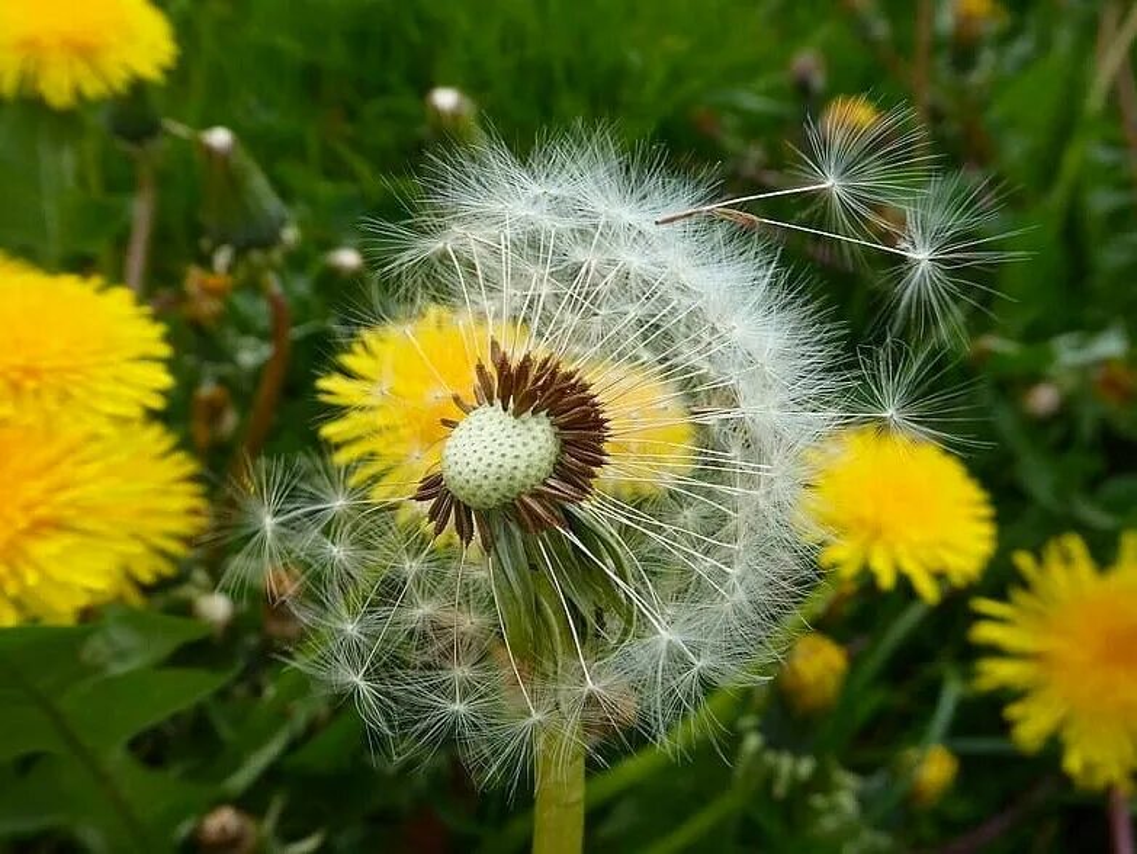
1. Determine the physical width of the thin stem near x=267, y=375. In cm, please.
0.3 centimeters.
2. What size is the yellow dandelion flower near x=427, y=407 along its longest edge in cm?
4.5 centimeters.
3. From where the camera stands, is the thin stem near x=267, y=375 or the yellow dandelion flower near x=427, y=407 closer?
The yellow dandelion flower.
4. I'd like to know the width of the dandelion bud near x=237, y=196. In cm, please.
1.0 centimeters.
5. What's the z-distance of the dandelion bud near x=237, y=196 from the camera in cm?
29.5 centimeters.
